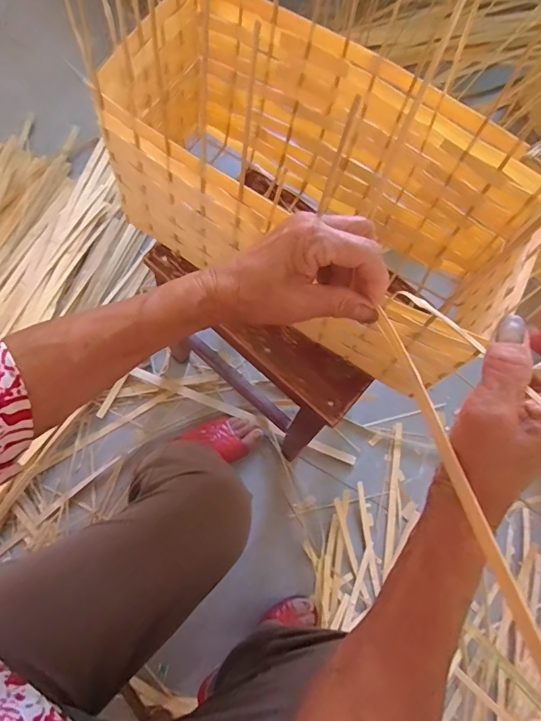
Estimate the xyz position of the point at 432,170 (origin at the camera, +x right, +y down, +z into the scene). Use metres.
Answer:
(0.180, -0.213, 0.508)

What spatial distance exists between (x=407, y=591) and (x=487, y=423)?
114 mm

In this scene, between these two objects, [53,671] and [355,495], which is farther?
[355,495]

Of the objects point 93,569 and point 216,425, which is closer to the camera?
point 93,569

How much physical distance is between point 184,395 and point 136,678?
1.562 feet

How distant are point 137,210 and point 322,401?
31.3cm

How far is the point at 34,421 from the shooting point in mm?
314

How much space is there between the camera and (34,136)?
105.6cm

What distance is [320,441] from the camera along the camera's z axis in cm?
90.6

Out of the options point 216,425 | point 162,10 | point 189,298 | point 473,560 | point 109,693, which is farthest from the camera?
point 216,425

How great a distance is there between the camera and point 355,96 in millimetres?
488

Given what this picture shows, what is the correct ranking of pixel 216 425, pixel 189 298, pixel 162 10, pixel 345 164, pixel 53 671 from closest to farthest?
pixel 189 298 → pixel 53 671 → pixel 162 10 → pixel 345 164 → pixel 216 425

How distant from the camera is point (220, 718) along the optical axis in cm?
36.2

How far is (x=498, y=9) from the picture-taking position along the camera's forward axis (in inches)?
51.68

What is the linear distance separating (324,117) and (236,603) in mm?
767

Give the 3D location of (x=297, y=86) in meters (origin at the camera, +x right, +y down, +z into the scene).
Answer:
(0.030, -0.312, 0.515)

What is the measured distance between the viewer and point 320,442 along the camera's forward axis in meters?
0.903

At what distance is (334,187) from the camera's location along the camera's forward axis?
1.941 ft

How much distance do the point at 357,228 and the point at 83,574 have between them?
355 millimetres

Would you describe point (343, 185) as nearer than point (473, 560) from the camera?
No

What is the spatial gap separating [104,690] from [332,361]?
401 millimetres

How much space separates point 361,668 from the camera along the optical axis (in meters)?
0.282

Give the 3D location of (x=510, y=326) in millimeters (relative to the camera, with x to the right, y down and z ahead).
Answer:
(142, -20, 271)
